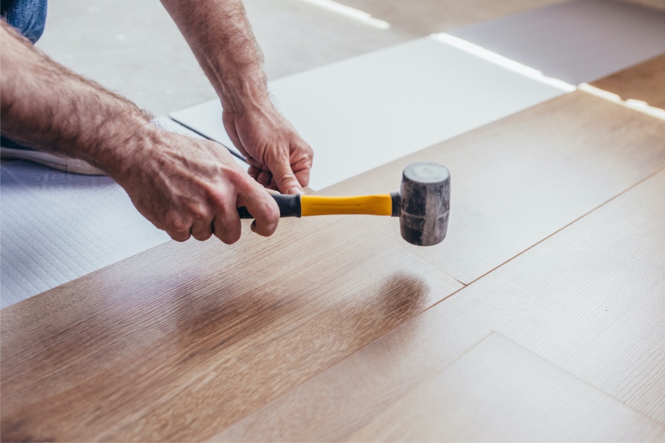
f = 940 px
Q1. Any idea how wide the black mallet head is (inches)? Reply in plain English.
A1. The breadth of the black mallet head is about 1.9 in.

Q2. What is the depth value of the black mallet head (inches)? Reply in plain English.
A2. The black mallet head sits 37.4 in from the camera.

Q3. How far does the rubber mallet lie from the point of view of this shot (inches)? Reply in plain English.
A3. The distance between the camera and the rubber mallet comes out to 38.0 in.

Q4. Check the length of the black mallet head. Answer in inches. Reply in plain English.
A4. The span of the black mallet head along its longest direction is 3.4 in.

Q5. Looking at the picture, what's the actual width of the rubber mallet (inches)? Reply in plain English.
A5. To grasp the rubber mallet, the gripper must open about 3.0 in.

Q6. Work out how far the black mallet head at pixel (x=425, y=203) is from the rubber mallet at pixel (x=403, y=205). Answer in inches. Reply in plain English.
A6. Taking depth into account, the black mallet head at pixel (x=425, y=203) and the rubber mallet at pixel (x=403, y=205) are 1.1 in apart.

